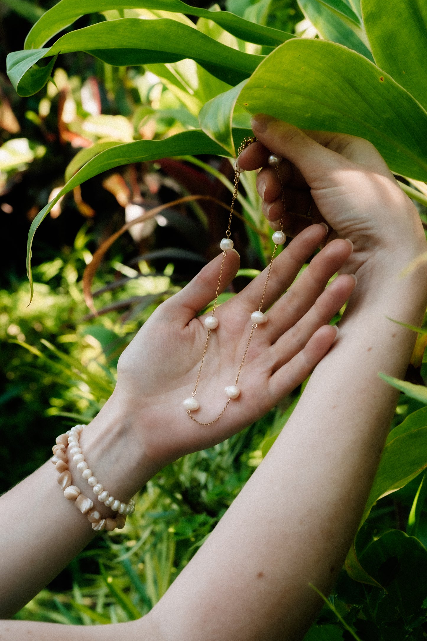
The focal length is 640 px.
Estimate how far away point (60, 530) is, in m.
0.441
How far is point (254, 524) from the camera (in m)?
0.338
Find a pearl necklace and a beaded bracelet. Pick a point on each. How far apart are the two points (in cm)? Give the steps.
Pearl necklace: pixel (255, 314), depth ≈ 46.0 cm
Beaded bracelet: pixel (76, 491), depth ≈ 44.7 cm
Gap across the image ≈ 17.8 cm
Depth gap = 46.0 - 44.7 = 1.3 cm
Distance = sqrt(gap across the image^2 + depth gap^2) = sqrt(17.8^2 + 1.3^2) = 17.8 cm
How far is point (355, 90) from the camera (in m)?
0.358
